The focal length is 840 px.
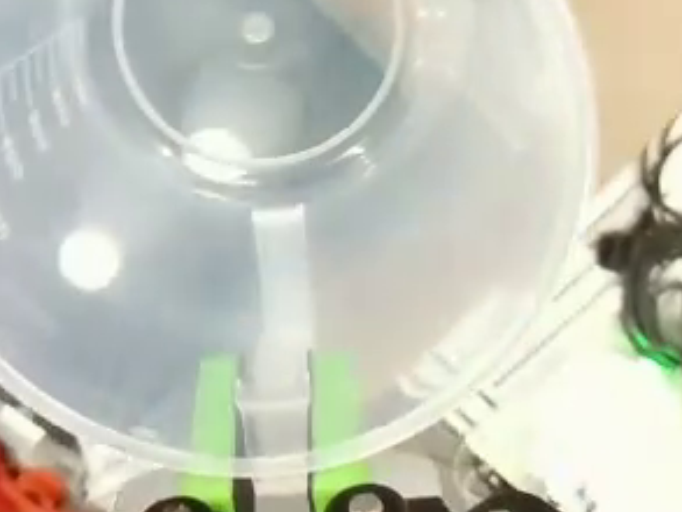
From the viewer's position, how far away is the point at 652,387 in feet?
2.54

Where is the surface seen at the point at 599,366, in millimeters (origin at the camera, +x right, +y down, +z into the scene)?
(256, 110, 807)

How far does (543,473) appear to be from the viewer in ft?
2.72

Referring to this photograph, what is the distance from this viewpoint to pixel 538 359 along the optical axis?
2.741 feet

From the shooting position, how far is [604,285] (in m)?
0.80

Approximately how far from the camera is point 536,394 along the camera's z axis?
83.1 cm

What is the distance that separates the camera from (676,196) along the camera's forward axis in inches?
30.31

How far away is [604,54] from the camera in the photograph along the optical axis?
0.58 metres

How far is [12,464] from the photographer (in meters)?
1.57

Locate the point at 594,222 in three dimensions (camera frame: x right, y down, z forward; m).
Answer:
(0.241, -0.028, 0.778)

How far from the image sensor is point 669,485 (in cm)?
63.3

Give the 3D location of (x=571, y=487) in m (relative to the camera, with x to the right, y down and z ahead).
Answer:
(0.222, 0.220, 0.769)
